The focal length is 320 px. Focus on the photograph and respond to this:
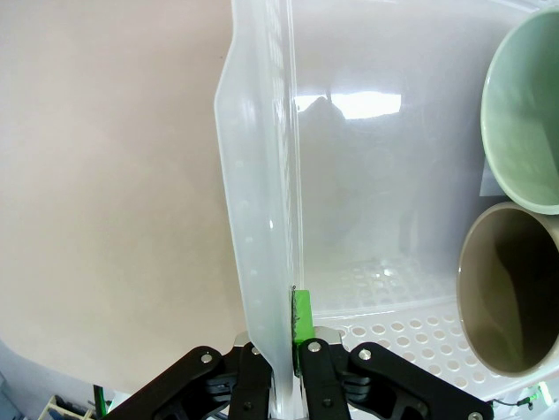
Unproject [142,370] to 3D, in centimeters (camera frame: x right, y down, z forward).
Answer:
(-13.7, 15.9, 27.1)

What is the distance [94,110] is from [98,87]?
1.5cm

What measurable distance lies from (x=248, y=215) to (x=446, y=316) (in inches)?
7.70

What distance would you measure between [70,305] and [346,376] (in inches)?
10.75

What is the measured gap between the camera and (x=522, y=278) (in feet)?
0.56

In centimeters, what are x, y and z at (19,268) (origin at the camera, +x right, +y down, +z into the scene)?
(-25.7, 5.6, 23.8)

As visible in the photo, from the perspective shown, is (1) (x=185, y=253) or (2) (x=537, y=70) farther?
(1) (x=185, y=253)

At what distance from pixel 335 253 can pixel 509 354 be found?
13.2cm

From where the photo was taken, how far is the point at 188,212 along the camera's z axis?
0.640 feet

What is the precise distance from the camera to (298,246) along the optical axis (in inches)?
7.68

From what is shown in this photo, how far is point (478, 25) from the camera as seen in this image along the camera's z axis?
13.2cm

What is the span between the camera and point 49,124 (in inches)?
6.99

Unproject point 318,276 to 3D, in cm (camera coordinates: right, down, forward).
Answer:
(2.5, 4.3, 20.5)

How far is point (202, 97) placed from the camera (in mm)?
165

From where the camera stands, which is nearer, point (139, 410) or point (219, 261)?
point (139, 410)

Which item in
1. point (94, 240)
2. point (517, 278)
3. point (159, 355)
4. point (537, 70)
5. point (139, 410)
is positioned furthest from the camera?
point (159, 355)

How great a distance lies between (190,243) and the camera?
0.669 feet

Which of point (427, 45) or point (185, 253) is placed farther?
point (185, 253)

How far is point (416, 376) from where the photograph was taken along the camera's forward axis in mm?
78

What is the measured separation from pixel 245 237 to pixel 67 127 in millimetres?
178

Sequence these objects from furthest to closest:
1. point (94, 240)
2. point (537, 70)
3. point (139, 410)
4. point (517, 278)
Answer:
point (94, 240) → point (517, 278) → point (537, 70) → point (139, 410)

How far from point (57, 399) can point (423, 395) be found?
3474 millimetres

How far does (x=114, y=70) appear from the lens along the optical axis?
0.16 meters
